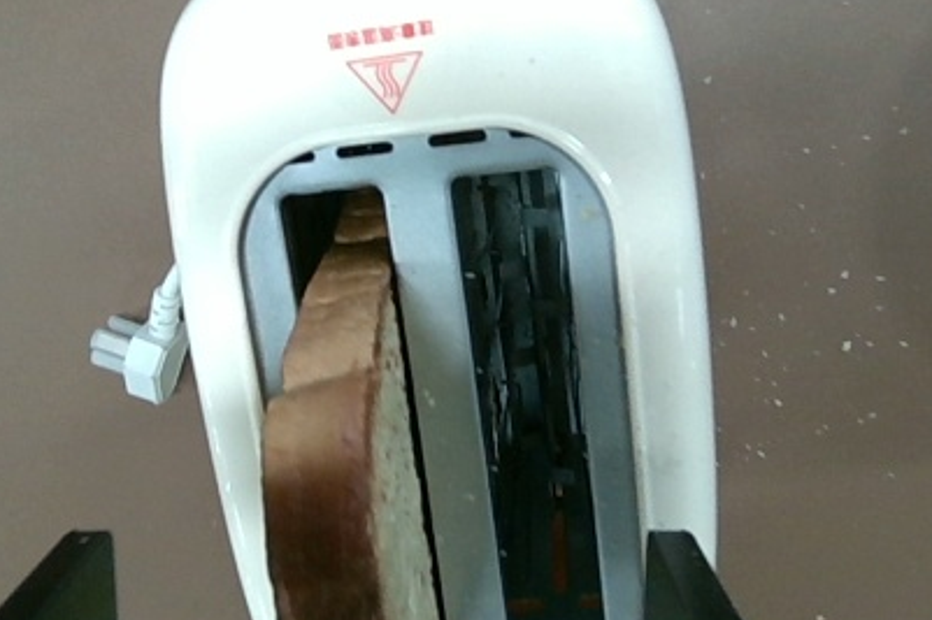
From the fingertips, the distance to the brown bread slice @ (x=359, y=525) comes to 1.5 centimeters.
